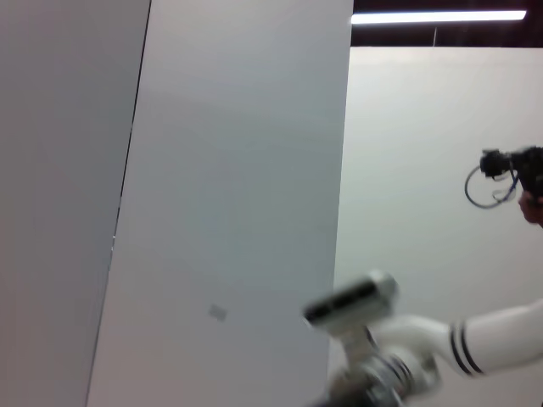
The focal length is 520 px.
- i need the depth for the surface at (167,22)
Measure in feet. Number only.
= 3.3
- i need the depth for the surface at (23,387)
Measure in feet. Number only.
= 2.3
- i need the depth for the surface at (214,295)
Measure in feet. Number only.
= 3.0
- i need the depth for the surface at (411,311)
Measure in feet. Number only.
= 7.2
- i need the depth for the surface at (414,118)
Measure in feet. Number only.
= 7.3
- i need the depth for the surface at (351,230)
Measure in feet. Number only.
= 7.3
- From the camera, how far is the surface at (349,164)? Measure in feet. Number only.
= 7.3
- Find the real distance, not the image one, between the surface at (411,311) and the surface at (349,164). Measure in feet. Number only.
= 2.2
